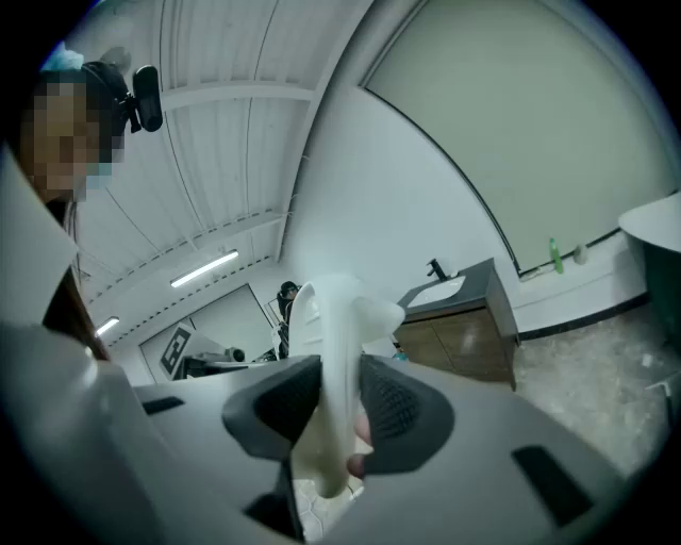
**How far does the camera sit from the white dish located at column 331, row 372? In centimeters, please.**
That's 9.7 cm.

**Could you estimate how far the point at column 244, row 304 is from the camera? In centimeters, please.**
Maybe 352.3 cm.

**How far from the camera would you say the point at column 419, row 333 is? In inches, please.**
It's roughly 39.1 in from the lens.

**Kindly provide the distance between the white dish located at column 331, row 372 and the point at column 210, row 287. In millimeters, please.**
Straight line: 4443 mm.

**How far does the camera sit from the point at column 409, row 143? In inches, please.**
The depth is 35.6 in.

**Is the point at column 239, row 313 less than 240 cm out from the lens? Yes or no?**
no

